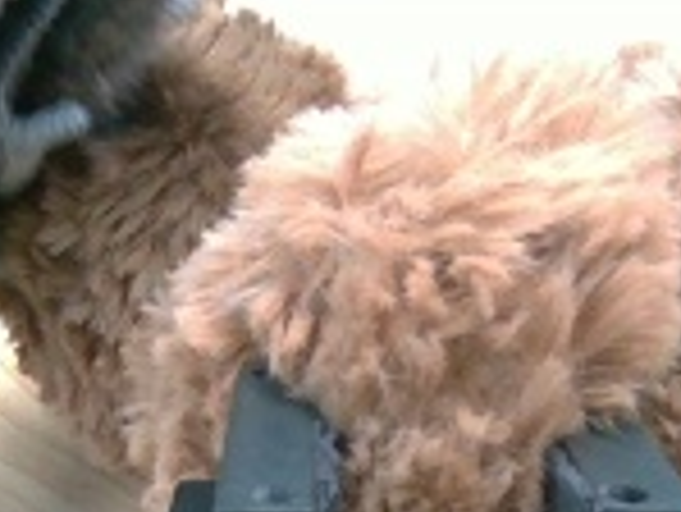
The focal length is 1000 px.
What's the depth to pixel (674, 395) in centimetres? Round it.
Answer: 9 centimeters.
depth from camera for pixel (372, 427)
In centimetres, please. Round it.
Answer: 8 centimeters.
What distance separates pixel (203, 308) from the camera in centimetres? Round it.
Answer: 9 centimeters.
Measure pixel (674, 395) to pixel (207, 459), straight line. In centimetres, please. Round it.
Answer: 4 centimeters.
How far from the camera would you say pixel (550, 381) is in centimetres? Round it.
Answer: 8 centimeters.
